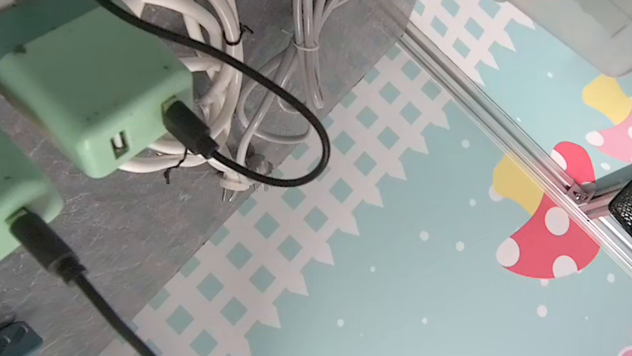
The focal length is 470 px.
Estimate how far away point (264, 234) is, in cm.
75.2
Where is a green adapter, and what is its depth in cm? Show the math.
Location: (78, 68)
Edge pixels: (31, 117), (123, 22)
Size in pixels = √((123 - 31)² + (117 - 22)²) = 132 px
Actual size ≈ 3.7 cm
Distance = focal length × actual size / size in pixels = 470 × 3.7 / 132 = 13.2 cm
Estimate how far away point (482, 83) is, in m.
0.82
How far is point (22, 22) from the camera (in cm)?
13.4
